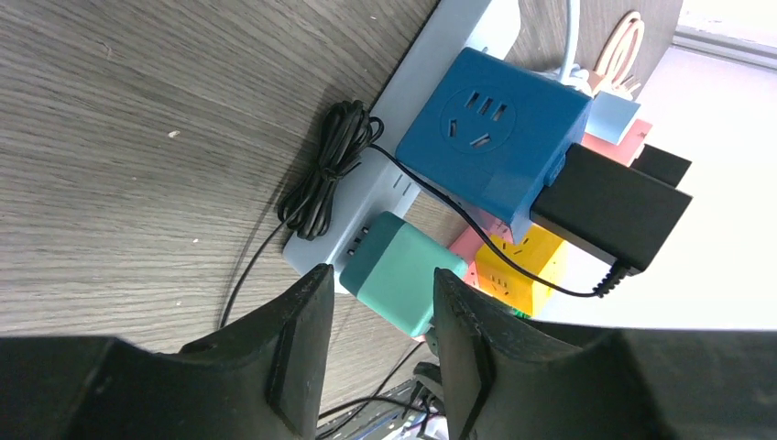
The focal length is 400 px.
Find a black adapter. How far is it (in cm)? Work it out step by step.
Pixel: (610, 207)
Edges: (559, 174), (662, 243)
Apparent size = √((662 - 559)² + (243 - 174)²) = 124 px
Actual size ≈ 4.5 cm
Distance from the camera = focal length × actual size / apparent size = 400 × 4.5 / 124 = 14.5 cm
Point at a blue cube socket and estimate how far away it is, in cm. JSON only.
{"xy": [495, 137], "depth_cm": 16.2}
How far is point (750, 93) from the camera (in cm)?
73.0
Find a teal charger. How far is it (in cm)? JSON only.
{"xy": [403, 271], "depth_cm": 17.6}
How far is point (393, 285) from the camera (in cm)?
17.5
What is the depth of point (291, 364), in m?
0.08
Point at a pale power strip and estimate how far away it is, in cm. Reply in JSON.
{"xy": [417, 83], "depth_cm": 18.7}
